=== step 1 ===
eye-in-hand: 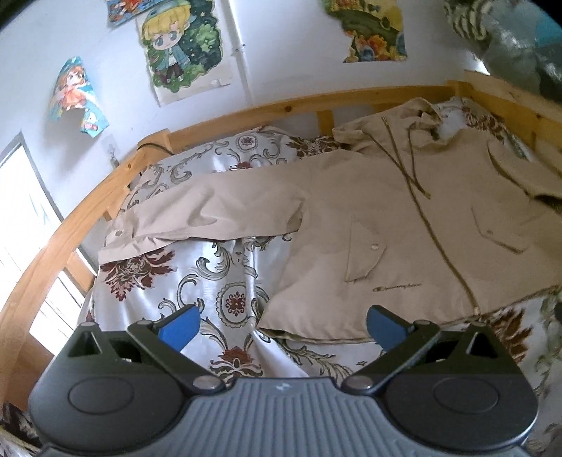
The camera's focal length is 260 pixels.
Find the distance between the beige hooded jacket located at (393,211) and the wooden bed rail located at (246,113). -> Around 50 cm, point to point.
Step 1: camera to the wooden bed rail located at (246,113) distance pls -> 70 cm.
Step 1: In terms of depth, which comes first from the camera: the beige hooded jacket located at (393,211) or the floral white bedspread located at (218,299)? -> The floral white bedspread is the nearer one.
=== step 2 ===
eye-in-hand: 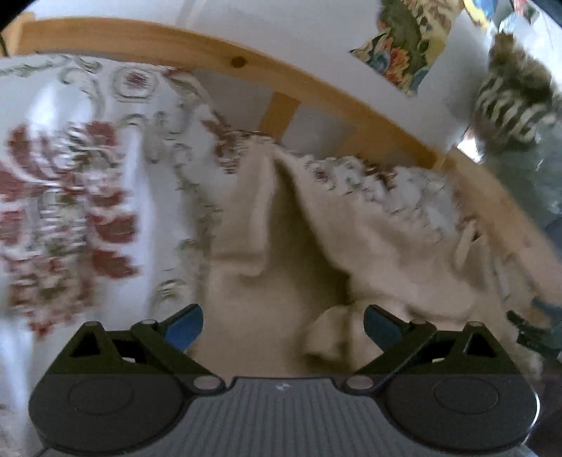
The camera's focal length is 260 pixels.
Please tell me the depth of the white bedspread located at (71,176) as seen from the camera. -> Depth: 15 cm.
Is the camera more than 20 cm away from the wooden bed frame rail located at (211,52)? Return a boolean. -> True
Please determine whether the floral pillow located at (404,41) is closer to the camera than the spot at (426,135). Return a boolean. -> True
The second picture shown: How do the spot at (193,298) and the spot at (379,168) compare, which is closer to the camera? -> I'd say the spot at (193,298).
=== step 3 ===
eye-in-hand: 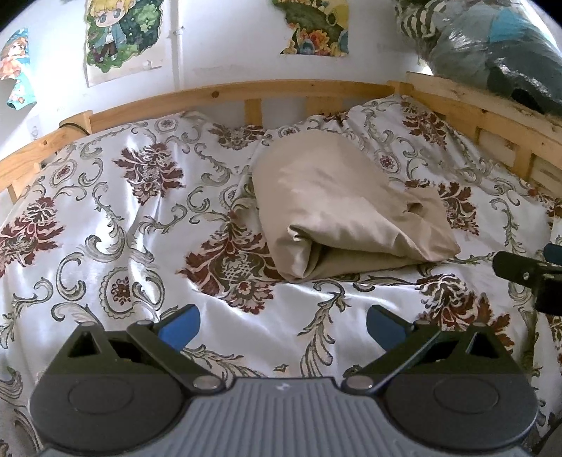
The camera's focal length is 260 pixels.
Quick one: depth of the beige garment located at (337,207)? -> Its depth is about 29 cm.
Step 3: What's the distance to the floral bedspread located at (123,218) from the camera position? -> It's about 36 cm away.
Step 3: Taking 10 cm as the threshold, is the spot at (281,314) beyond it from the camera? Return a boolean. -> True
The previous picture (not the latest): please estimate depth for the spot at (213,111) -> Looks like 35 cm.
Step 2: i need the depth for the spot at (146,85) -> About 24 cm.
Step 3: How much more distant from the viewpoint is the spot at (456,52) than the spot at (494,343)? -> It's 36 cm farther away.
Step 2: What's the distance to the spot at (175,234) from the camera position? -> Somewhere near 23 cm.
